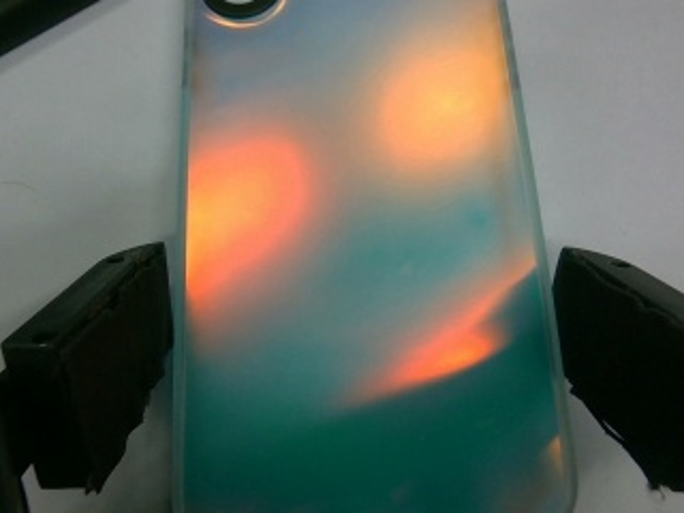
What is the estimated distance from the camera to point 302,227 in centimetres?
8.4

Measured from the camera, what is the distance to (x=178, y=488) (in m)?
0.074

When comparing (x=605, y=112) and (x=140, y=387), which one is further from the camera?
(x=605, y=112)

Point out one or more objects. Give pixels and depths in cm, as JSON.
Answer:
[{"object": "case", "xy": [355, 214], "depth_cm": 8.5}]

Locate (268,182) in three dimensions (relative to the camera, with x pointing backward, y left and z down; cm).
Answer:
(-8.5, 1.4, -1.4)

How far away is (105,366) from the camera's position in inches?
2.49

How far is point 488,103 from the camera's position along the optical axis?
0.094m

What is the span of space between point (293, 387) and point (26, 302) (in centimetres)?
6.1

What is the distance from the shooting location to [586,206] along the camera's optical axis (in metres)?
0.106

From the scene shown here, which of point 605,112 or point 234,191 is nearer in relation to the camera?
point 234,191

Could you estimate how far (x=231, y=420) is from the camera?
0.250 feet

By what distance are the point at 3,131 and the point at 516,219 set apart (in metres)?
0.113

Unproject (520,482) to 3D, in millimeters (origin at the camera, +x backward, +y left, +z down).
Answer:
(-81, -30, 39)

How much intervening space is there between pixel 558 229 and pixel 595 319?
0.033 meters

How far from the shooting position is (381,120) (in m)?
0.090

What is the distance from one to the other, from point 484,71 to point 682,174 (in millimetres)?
54

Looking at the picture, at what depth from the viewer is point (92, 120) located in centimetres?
10.3
